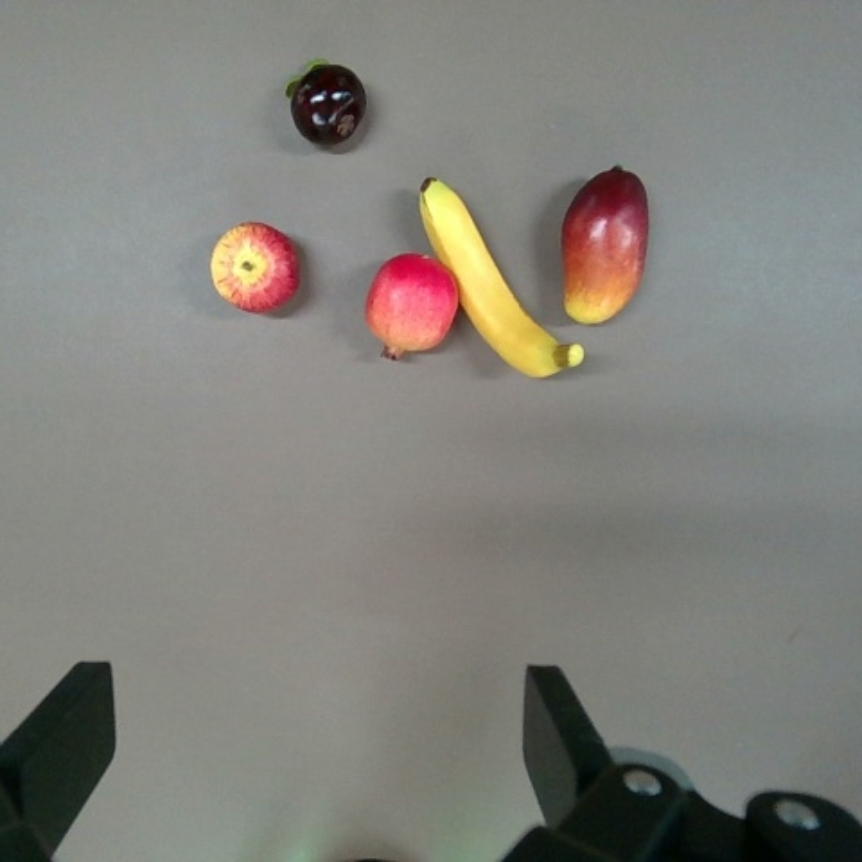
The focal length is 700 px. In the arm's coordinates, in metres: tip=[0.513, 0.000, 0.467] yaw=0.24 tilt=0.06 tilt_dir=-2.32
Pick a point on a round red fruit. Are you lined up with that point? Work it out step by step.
Round red fruit: pixel (412, 304)
Where the gripper would land: (377, 444)
Gap right in the image ≈ 0.031 m
Gap up in the image ≈ 0.120 m
Image right, in the arm's axes = (cos(yaw), sin(yaw)) = (cos(0.24), sin(0.24)) = (0.971, 0.238)
Image up, in the arm's axes = (-sin(yaw), cos(yaw)) = (-0.238, 0.971)
Move = gap right × image right + gap up × image up = 0.031 × (0.971, 0.238) + 0.120 × (-0.238, 0.971) = (0.002, 0.124) m
Goal = tip + move = (0.513, 0.000) + (0.002, 0.124) = (0.515, 0.124) m
Length of the move = √(0.002² + 0.124²) = 0.124 m
Lined up (within 0.02 m)? 0.124 ≥ 0.02, so no
